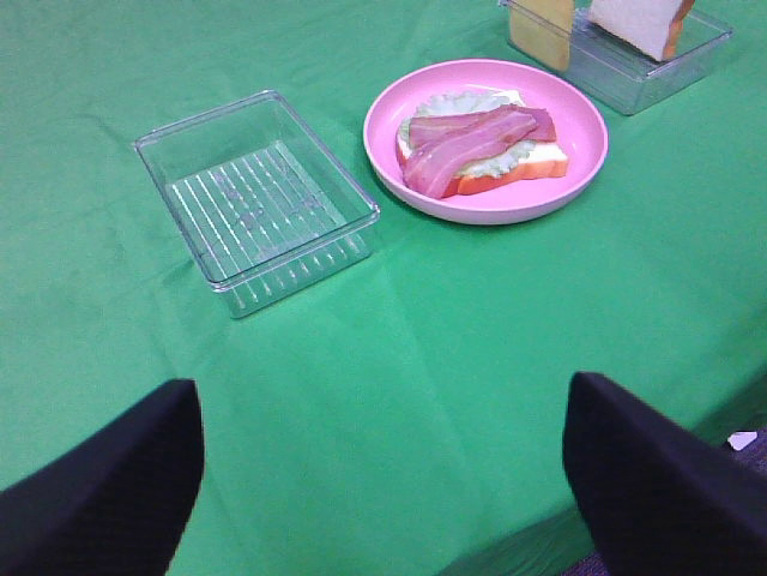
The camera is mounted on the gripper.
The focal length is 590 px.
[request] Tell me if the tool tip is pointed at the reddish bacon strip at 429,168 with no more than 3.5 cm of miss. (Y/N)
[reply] N
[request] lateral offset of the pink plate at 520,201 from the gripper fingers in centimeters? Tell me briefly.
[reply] Something like 12.3 cm to the right.
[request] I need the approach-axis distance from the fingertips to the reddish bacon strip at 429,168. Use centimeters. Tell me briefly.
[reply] 38.8 cm along the approach axis.
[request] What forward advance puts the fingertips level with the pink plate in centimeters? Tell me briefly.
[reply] Estimated 38.1 cm.
